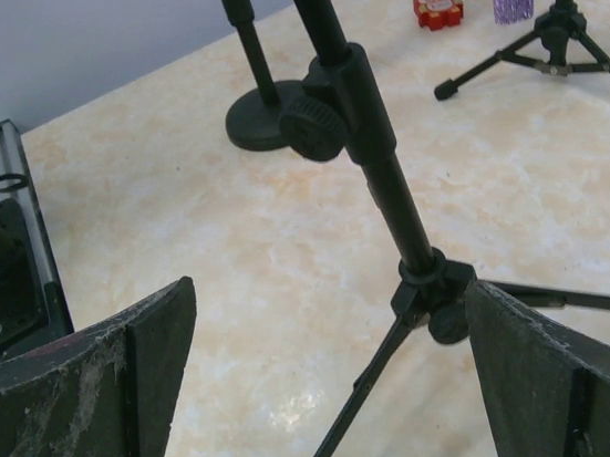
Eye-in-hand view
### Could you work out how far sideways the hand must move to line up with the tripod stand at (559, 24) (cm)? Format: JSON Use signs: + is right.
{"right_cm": 19.2}

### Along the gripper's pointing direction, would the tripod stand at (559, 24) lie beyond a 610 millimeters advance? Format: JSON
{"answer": false}

